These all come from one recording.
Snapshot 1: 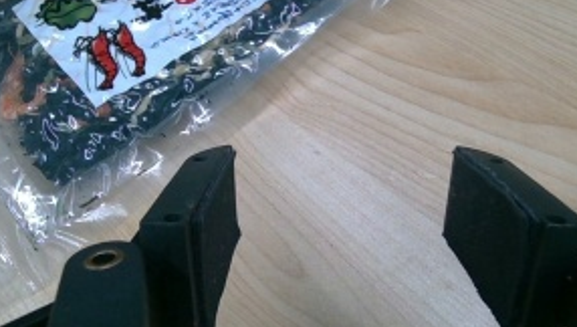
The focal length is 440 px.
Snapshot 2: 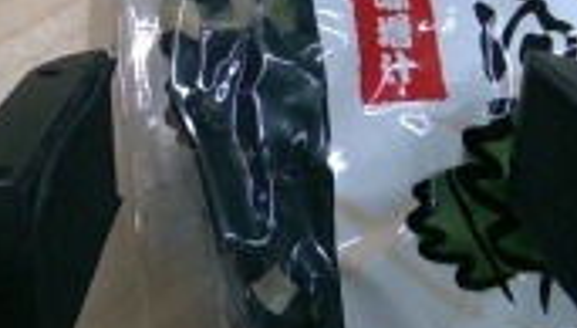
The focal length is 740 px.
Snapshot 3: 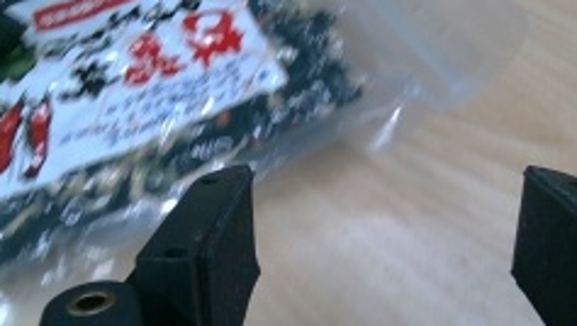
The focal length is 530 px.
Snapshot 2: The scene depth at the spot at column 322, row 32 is 11.0 centimetres.
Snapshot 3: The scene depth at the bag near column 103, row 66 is 21.2 centimetres.
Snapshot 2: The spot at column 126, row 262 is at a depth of 11.5 centimetres.
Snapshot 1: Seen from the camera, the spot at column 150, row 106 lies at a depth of 18.6 centimetres.
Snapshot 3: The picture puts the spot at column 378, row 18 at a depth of 24.1 centimetres.
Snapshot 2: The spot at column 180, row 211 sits 9.5 centimetres from the camera.
